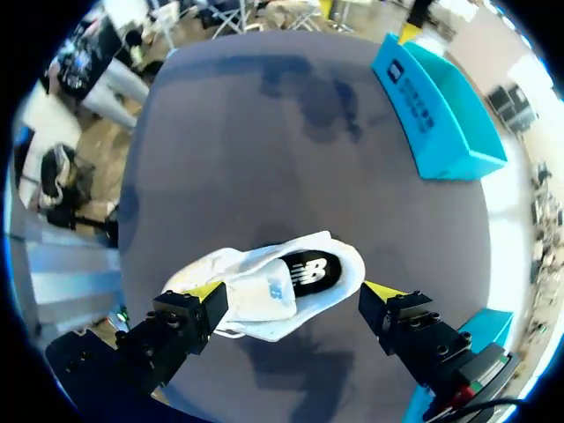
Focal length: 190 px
the sneaker near [265, 292] depth: 18.0 centimetres.
measured depth of the point at [199, 249]: 26.7 centimetres.
distance between the sneaker near [265, 292] and the insole near [313, 267]: 7.5 centimetres.
viewer distance to the insole near [313, 267]: 23.1 centimetres.
depth at the point at [278, 305]: 17.6 centimetres.
the point at [389, 106] / the point at [253, 332] distance: 51.2 centimetres.
the point at [253, 332] range from camera: 16.3 centimetres.
the point at [263, 269]/the point at [380, 182] farther from lens: The point at [380, 182].
